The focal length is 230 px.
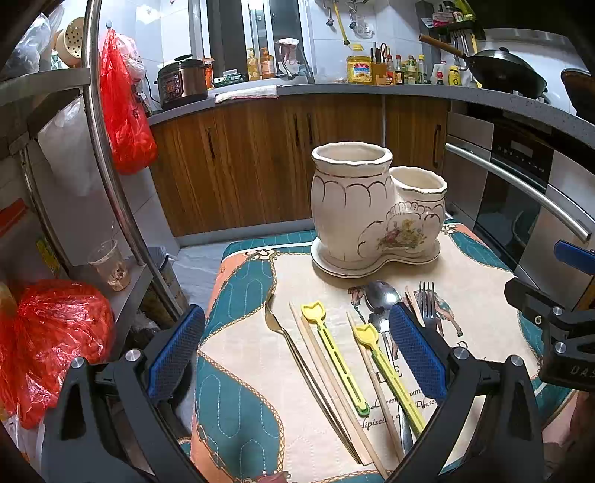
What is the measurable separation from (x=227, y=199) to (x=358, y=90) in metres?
0.839

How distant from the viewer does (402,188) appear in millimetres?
226

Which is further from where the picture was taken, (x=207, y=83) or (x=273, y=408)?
(x=207, y=83)

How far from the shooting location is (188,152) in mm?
956

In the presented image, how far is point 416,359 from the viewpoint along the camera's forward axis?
0.077 meters

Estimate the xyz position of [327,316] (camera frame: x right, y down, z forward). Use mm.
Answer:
(36, 79, 241)

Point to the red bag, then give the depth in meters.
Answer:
(126, 112), 0.574 meters

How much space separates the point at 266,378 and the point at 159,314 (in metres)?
0.630

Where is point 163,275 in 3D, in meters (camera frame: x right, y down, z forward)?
(-0.458, 0.109, 0.697)

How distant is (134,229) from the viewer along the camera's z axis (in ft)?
1.259

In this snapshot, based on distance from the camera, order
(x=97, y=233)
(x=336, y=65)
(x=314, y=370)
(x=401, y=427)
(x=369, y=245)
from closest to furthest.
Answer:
(x=401, y=427), (x=314, y=370), (x=369, y=245), (x=97, y=233), (x=336, y=65)

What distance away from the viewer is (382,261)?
0.274m

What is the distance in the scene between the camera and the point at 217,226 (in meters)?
1.214

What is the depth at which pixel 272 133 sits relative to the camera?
955 millimetres

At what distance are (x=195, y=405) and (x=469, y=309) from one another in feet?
1.037

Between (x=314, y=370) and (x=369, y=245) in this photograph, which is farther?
(x=369, y=245)

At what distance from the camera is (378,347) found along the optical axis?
197mm

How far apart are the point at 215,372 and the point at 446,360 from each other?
19.9 cm
